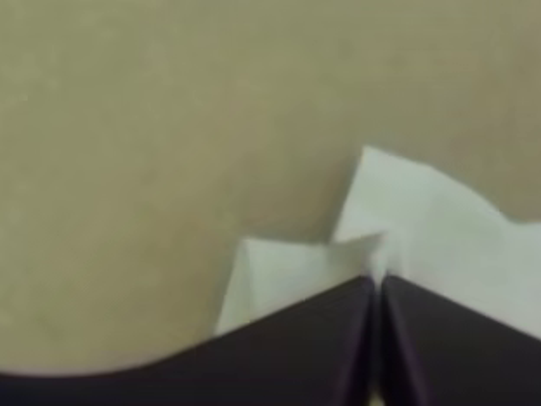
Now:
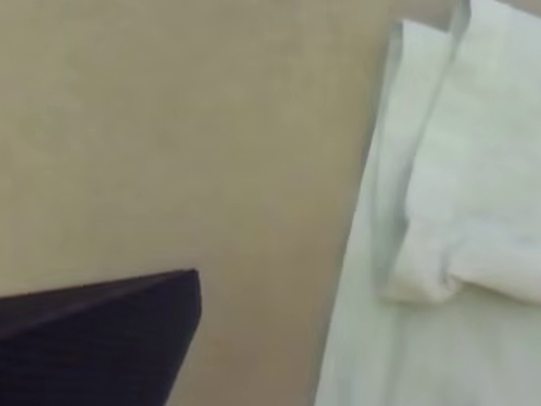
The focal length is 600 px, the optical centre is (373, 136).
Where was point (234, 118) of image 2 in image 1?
out of view
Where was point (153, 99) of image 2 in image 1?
out of view
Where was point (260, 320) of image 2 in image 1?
out of view
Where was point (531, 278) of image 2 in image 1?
out of view
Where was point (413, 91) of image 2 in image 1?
out of view
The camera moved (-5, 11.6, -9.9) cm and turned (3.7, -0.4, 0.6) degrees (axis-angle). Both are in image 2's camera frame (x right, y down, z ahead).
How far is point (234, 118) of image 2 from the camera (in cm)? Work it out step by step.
Same point in image 1: out of view, so can't triangulate
Depth by eye ≈ 21.3 cm
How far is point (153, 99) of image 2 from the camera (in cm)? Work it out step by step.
Same point in image 1: out of view, so can't triangulate
Depth by eye ≈ 20.8 cm
